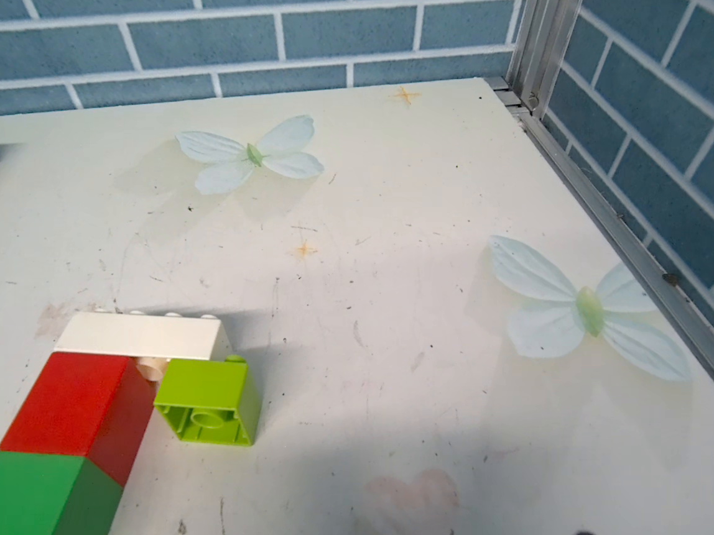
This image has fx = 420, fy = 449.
**Question:** How far back from the lens is the lime brick at x=208, y=399? I need it in metres. Answer in a sentence.
**Answer:** The distance from the camera to the lime brick at x=208, y=399 comes out to 0.152 metres.

**Question:** If I'm looking through this camera, how far away is the red brick at x=82, y=393? I need it in metres. Answer in a sentence.
**Answer:** From where the picture was taken, the red brick at x=82, y=393 is about 0.153 metres away.

**Question:** The green brick at x=30, y=522 or the white brick at x=139, y=336: which one is nearer the camera? Answer in a sentence.
**Answer:** Of the two, the green brick at x=30, y=522 and the white brick at x=139, y=336, the one nearest the camera is the green brick.

**Question:** How far is the surface at x=359, y=347 from where the picture was taken? I need it in metres. Answer in a sentence.
**Answer:** The photo places the surface at x=359, y=347 at a depth of 0.209 metres.

**Question:** How far is the surface at x=709, y=243 from where the picture was taken? I need it in metres. Answer in a sentence.
**Answer:** The distance from the camera to the surface at x=709, y=243 is 0.288 metres.

**Question:** Along the viewing direction, how far away is the surface at x=145, y=273? I need it in metres. Answer in a sentence.
**Answer:** In camera coordinates, the surface at x=145, y=273 has a depth of 0.243 metres.

**Question:** Next: the surface at x=3, y=175 or the surface at x=472, y=311, which is closer to the camera? Answer in a sentence.
**Answer:** Comparing the surface at x=3, y=175 with the surface at x=472, y=311, the nearer to the camera is the surface at x=472, y=311.

**Question:** Let me know the depth of the surface at x=461, y=256. I need it in metres. Answer in a sentence.
**Answer:** The surface at x=461, y=256 is at a depth of 0.256 metres.

